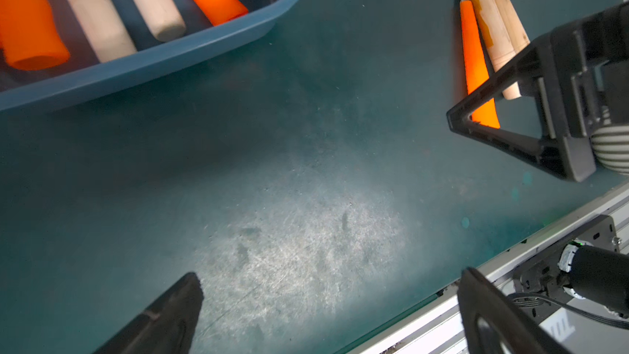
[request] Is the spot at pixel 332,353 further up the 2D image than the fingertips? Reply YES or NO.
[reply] NO.
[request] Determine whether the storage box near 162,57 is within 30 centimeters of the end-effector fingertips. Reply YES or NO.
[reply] YES.
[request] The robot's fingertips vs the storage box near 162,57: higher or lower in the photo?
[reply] Lower.
